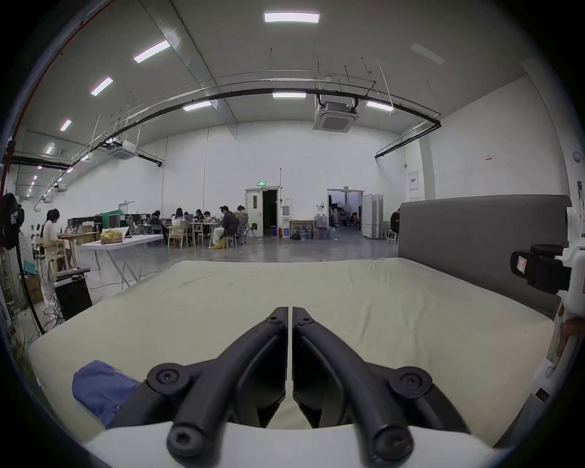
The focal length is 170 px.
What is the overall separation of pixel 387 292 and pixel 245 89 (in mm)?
6594

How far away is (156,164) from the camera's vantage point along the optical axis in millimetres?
6556

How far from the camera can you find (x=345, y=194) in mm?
8002

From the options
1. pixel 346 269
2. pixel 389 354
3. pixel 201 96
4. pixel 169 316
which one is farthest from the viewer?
pixel 201 96

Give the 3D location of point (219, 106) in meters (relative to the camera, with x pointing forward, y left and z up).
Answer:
(4.607, 2.539, 4.495)

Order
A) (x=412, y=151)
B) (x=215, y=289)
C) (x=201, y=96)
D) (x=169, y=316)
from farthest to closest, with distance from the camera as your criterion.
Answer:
(x=412, y=151)
(x=201, y=96)
(x=215, y=289)
(x=169, y=316)

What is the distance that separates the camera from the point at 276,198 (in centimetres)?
742.8

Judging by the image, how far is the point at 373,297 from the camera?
698 mm

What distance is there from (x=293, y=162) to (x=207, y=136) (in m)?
4.340

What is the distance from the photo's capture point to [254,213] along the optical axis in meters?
7.307

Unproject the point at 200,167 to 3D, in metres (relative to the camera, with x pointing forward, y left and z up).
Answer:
(6.812, 4.230, 3.100)

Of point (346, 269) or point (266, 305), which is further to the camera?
point (346, 269)

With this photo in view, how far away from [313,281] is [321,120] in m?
4.195

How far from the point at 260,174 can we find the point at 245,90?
4.278m

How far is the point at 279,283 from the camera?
3.021 ft

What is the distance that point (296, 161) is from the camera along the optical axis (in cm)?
710.4

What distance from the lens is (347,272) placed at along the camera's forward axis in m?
1.059

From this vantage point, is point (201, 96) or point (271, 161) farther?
point (271, 161)

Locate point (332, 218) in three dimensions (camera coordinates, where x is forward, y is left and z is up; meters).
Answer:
(8.034, -1.907, 0.801)

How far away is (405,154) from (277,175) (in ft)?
21.885

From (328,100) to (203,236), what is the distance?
21.639 ft

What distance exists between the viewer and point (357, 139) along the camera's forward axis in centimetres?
708.7

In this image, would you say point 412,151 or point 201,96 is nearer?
point 201,96
